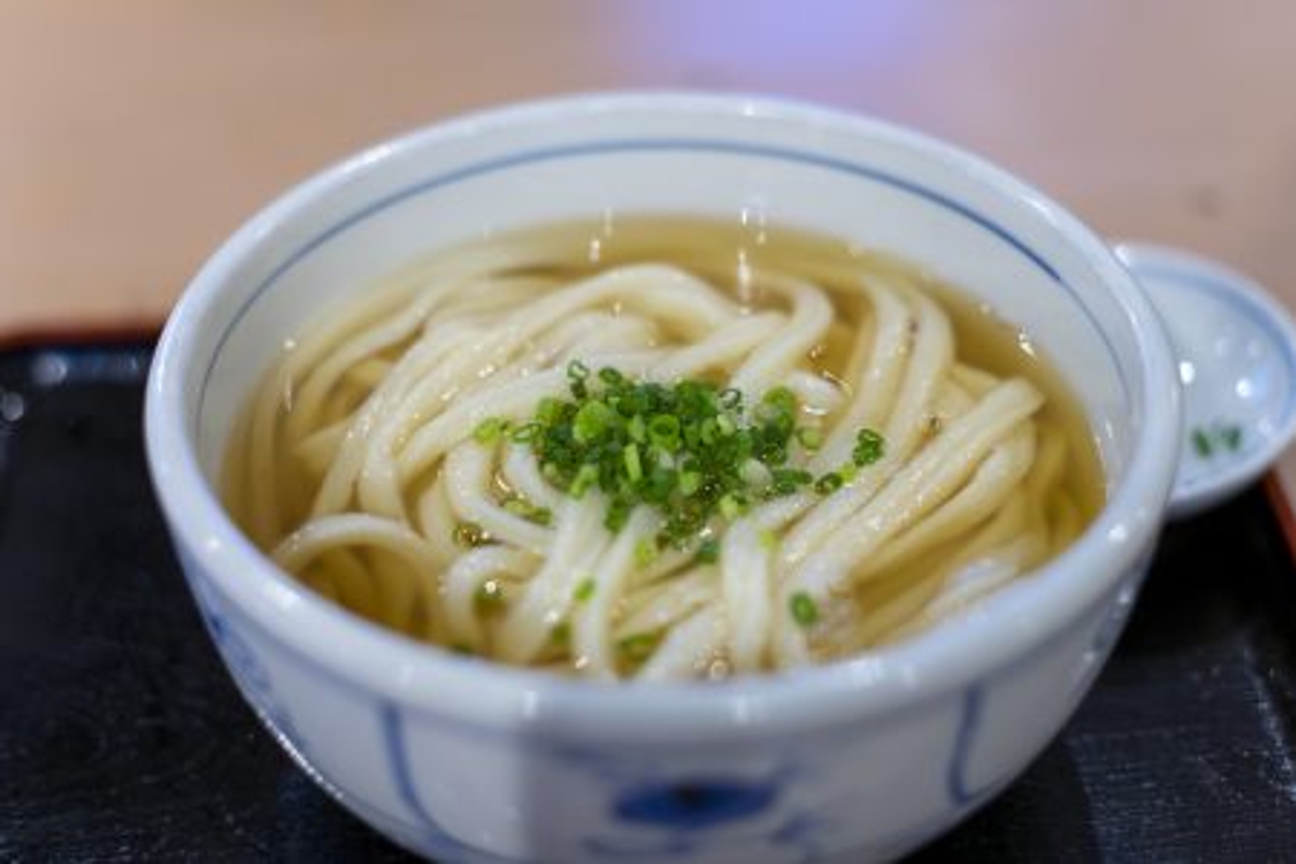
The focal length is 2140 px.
The estimated length of the bowl rim seen at (x=663, y=707) is 6 inches.
